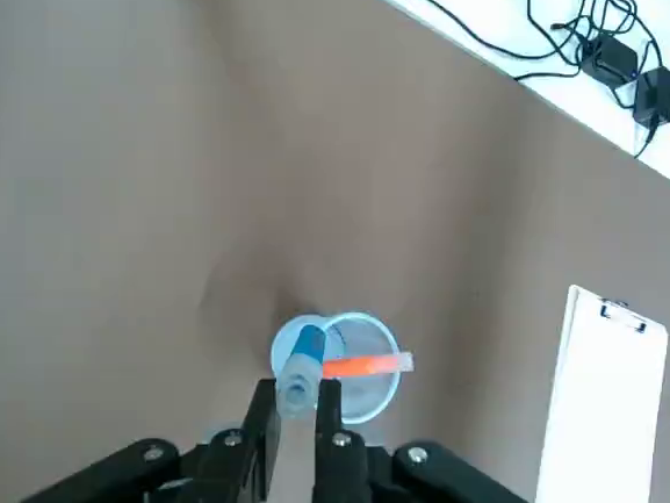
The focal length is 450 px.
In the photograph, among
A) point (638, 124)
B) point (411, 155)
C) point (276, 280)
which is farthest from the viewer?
point (638, 124)

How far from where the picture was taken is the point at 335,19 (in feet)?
1.683

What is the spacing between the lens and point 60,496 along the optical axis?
0.086 metres

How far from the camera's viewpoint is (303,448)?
44.4 centimetres

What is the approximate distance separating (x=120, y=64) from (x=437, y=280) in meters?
0.400

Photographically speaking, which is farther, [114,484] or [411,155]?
[411,155]

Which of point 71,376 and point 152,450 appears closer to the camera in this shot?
point 152,450

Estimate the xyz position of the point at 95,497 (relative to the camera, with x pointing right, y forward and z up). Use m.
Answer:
(-0.047, 0.087, -0.049)

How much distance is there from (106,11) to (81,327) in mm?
285

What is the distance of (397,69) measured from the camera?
0.545 meters

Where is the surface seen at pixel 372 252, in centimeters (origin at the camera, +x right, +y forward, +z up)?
(4.1, 50.3, -0.1)

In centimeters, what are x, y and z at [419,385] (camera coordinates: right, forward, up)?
(9.6, 51.1, -15.2)

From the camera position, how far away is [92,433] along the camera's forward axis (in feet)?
1.199

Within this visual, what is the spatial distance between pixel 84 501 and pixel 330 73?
0.487 metres

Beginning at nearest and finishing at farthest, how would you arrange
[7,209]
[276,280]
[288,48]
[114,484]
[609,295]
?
1. [114,484]
2. [7,209]
3. [276,280]
4. [288,48]
5. [609,295]

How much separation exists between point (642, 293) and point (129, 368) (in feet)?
2.403

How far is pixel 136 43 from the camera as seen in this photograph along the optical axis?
1.360 feet

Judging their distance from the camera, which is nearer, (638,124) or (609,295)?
(609,295)

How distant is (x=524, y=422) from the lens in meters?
0.574

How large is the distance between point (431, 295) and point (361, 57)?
0.288 meters

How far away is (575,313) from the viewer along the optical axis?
0.633m

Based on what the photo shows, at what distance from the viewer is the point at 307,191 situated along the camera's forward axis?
476 mm

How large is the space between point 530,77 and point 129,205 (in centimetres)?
57.1
